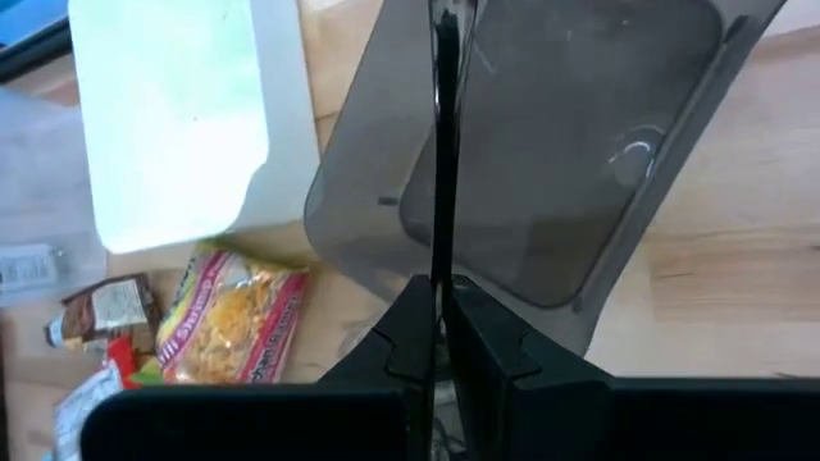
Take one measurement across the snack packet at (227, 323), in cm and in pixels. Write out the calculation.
Physical span ≈ 8.4 cm
Edge pixels: (172, 308), (289, 341)
Span in the image = √((289 - 172)² + (341 - 308)²) = 122 px
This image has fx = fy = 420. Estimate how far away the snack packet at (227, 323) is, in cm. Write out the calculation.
Depth = focal length × physical span / span in the image = 420 × 8.4 / 122 = 28.9 cm
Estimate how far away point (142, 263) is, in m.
0.385
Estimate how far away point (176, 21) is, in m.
0.328
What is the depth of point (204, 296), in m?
0.283
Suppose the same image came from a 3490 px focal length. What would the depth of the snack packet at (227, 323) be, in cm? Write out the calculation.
Depth = focal length × physical span / span in the image = 3490 × 8.4 / 122 = 240.3 cm
